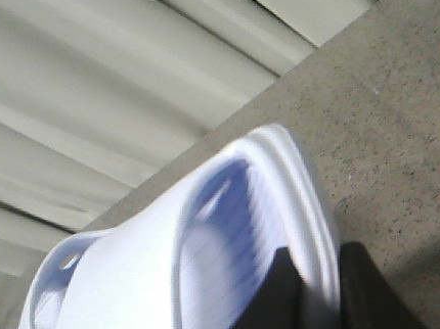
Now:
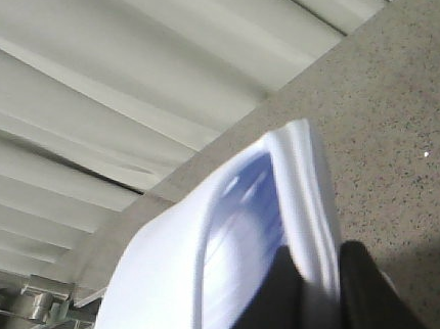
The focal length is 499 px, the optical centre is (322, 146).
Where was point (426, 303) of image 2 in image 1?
hidden
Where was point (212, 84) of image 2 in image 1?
[151, 121]
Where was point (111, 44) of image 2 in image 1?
[50, 82]
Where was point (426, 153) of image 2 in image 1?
[350, 176]
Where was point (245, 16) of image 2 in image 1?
[185, 58]
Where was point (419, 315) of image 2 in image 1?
hidden
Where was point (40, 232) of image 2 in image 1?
out of view
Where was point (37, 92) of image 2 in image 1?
out of view
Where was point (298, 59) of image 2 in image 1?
[235, 98]
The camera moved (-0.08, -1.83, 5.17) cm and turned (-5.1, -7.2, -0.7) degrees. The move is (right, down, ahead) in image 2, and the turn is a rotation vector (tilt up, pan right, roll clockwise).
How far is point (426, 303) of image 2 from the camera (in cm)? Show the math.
Match in image 1: hidden, so can't triangulate
Estimated depth ≈ 35.8 cm
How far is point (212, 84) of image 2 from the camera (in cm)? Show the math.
Match in image 1: (151, 121)
Lens distortion: small
Without the rotation = (151, 121) rotated by (5.1, 7.2, 0.7) degrees = (218, 76)
Shift in y = 76 - 84 = -8 px, too small to triangulate
Estimated depth ≈ 72.4 cm
